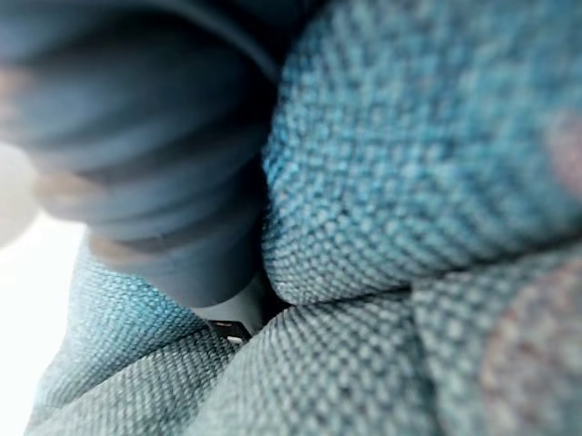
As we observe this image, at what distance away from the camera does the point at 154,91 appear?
0.04m

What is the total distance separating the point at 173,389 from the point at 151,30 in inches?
3.18

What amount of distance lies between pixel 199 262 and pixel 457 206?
2.13 inches

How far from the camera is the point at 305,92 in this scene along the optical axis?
47mm

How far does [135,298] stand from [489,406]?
80 mm

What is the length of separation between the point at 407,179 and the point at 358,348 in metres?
0.03

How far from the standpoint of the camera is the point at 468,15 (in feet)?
0.10

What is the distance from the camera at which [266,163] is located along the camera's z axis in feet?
0.19

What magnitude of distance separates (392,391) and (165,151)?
0.181 ft

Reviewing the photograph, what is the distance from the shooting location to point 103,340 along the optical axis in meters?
0.08

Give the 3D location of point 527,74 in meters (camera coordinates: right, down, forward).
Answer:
(0.028, -0.018, 0.031)

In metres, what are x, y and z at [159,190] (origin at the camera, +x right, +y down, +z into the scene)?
(-0.023, -0.007, 0.052)

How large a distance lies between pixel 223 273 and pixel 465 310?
0.05 metres

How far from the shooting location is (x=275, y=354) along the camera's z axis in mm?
61

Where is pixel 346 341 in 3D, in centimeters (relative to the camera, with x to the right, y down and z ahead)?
(1.2, 2.2, 5.3)

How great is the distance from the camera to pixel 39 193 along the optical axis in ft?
0.17

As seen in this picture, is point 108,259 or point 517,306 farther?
point 108,259

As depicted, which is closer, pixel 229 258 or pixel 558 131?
pixel 558 131

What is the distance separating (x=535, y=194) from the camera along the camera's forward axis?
0.04 m

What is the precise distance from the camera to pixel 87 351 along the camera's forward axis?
8.4 centimetres
